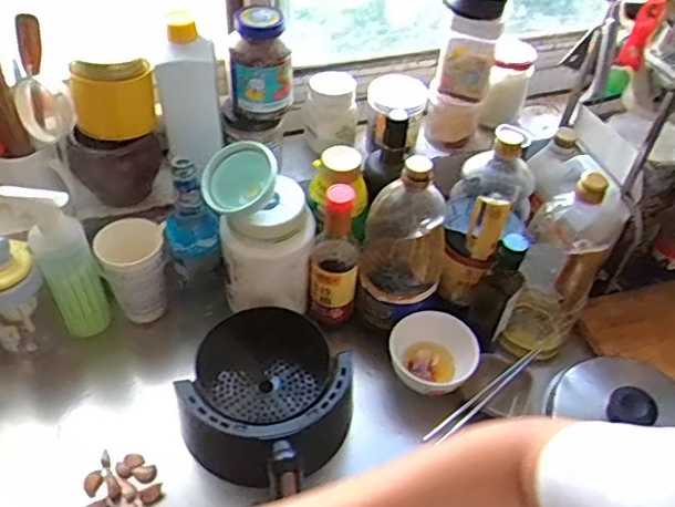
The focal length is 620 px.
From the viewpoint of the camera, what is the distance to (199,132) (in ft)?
2.685

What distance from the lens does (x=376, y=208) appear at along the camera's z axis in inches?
30.61

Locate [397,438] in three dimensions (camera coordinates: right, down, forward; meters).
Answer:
(0.077, 0.237, 0.794)

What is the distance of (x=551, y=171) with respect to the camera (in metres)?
0.893

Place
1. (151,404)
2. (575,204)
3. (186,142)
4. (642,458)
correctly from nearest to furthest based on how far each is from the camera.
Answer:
(642,458)
(575,204)
(186,142)
(151,404)

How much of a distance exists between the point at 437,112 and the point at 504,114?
0.111 metres

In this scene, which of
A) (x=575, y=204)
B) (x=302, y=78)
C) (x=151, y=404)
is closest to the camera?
(x=575, y=204)

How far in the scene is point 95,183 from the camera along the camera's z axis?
0.818 meters

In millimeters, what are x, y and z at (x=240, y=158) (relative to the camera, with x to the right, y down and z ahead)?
(-116, -113, 744)

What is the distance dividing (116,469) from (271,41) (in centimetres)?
54.6

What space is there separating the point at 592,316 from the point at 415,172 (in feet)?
1.244

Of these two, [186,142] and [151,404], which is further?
[151,404]

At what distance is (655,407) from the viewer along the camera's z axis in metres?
0.762

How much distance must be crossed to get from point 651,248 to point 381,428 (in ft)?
1.621

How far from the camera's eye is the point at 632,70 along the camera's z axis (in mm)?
794

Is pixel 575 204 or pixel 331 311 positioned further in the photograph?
pixel 331 311

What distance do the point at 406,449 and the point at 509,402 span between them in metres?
0.154

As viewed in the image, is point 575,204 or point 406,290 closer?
point 575,204

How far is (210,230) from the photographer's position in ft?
2.630

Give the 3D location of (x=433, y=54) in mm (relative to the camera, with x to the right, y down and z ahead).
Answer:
(147, -305, 954)

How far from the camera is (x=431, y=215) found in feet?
2.508

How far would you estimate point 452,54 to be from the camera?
2.727 ft

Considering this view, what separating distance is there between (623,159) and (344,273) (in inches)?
19.76
